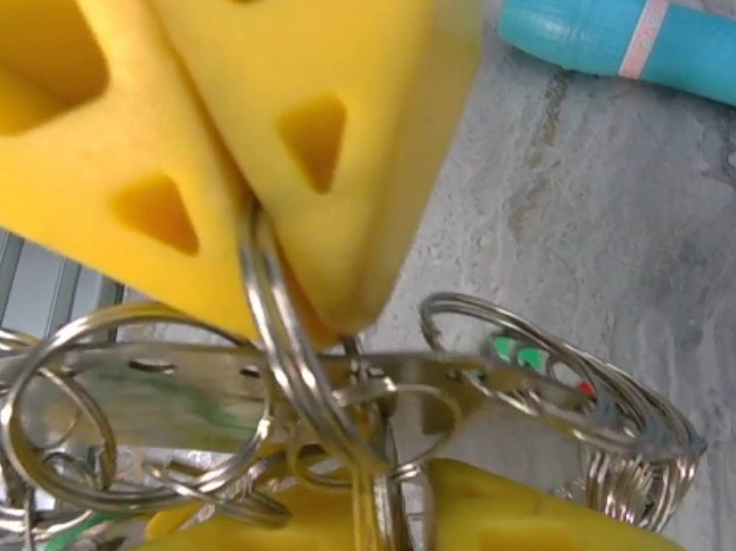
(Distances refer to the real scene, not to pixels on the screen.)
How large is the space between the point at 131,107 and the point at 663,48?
0.903ft

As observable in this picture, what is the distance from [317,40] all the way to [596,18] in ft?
0.873

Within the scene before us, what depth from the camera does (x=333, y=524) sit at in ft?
0.238

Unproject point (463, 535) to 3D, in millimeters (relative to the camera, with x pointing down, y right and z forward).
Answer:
(29, 11, 69)

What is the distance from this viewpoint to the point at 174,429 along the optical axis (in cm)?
9.4

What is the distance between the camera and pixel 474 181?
272 mm

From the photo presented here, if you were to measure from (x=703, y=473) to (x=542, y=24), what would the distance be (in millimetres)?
198

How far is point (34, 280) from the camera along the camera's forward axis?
0.896 ft

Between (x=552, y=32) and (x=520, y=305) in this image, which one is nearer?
(x=520, y=305)

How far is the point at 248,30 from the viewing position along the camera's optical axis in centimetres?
4.1

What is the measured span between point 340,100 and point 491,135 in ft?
0.832

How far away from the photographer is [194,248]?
0.048m

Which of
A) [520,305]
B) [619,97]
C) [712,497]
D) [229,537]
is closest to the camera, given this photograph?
[229,537]

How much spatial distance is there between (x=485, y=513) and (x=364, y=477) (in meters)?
0.015

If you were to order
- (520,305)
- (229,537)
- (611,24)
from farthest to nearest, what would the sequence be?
(611,24)
(520,305)
(229,537)

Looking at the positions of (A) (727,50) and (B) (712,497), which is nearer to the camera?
(B) (712,497)

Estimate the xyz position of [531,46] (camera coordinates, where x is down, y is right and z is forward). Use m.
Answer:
(-0.108, 0.077, 0.286)

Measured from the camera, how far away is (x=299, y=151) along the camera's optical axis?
4.6 cm

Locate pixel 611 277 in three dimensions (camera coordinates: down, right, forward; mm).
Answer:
(1, 97, 243)

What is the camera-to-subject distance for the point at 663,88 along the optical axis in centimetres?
28.7

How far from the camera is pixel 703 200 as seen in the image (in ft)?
0.838

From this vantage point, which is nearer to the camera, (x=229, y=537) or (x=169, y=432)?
(x=229, y=537)
